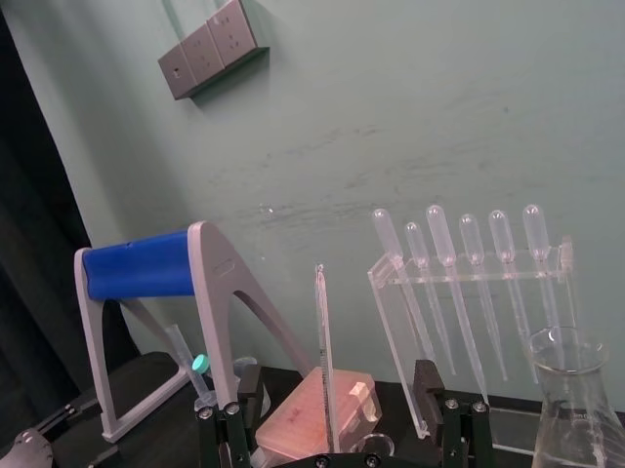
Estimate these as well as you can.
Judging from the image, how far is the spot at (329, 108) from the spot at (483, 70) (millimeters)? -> 255 millimeters.
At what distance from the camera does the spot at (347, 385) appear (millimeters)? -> 423 millimeters.
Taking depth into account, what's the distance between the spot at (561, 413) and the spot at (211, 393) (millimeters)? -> 482 millimeters.
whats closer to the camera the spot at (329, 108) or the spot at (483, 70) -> The spot at (483, 70).
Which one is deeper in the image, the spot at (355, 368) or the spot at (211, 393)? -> The spot at (355, 368).
